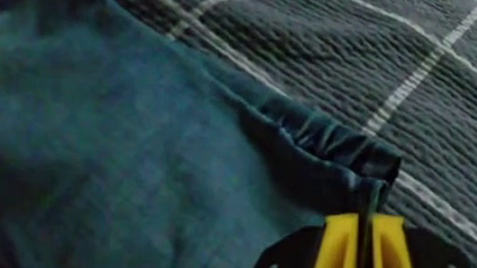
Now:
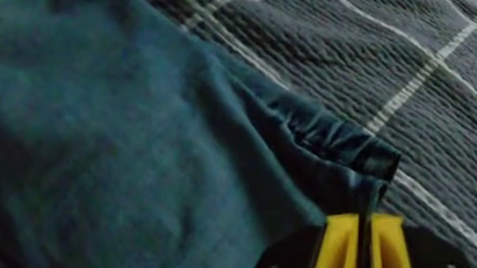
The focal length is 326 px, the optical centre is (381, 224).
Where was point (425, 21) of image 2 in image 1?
[430, 5]
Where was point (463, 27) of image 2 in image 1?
[472, 8]
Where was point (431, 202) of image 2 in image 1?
[437, 205]
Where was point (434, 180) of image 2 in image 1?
[441, 180]
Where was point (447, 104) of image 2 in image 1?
[455, 95]
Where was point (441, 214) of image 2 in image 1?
[449, 217]
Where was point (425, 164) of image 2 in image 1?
[431, 163]
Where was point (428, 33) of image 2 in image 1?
[434, 17]
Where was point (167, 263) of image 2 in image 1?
out of view
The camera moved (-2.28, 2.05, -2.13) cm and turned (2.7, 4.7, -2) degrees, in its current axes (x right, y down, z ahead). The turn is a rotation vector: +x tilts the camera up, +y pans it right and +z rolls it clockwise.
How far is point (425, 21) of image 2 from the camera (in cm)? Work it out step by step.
In image 1: (430, 5)
Lens distortion: too large to triangulate
Depth ≈ 47.5 cm
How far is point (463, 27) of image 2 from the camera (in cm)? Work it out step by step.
In image 1: (472, 8)
Lens distortion: too large to triangulate
Depth ≈ 51.5 cm
